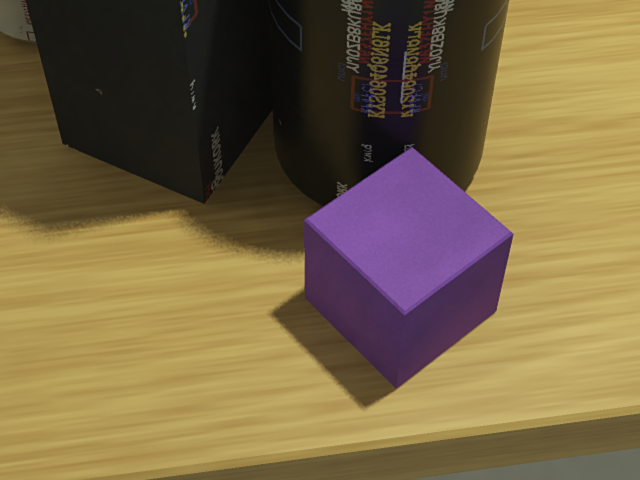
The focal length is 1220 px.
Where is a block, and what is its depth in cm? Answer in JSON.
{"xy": [404, 265], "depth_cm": 36.1}
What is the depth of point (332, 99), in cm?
37.7
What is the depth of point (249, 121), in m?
0.439
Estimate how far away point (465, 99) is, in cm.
38.3
